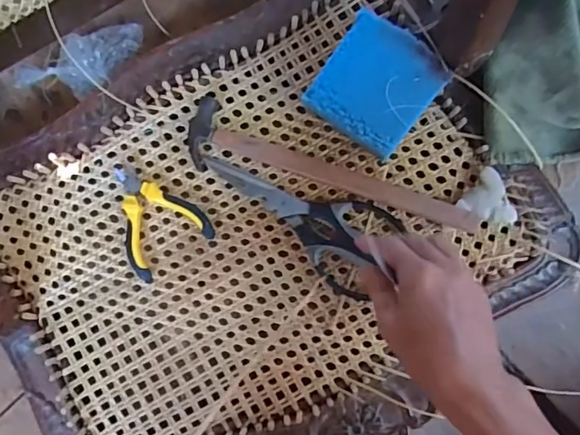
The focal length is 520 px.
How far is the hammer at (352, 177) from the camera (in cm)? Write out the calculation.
Edges: (196, 107), (475, 231)
Real size across the line of sight ≈ 27.9 cm
Apparent size = sqrt((475 - 196)^2 + (231 - 107)^2) = 305 px
Distance = focal length * real size / apparent size = 520 * 27.9 / 305 = 47.6 cm
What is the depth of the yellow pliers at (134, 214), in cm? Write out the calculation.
Edges: (114, 171), (214, 237)
Real size across the line of sight ≈ 11.1 cm
Apparent size = sqrt((214 - 114)^2 + (237 - 171)^2) = 120 px
Distance = focal length * real size / apparent size = 520 * 11.1 / 120 = 48.1 cm
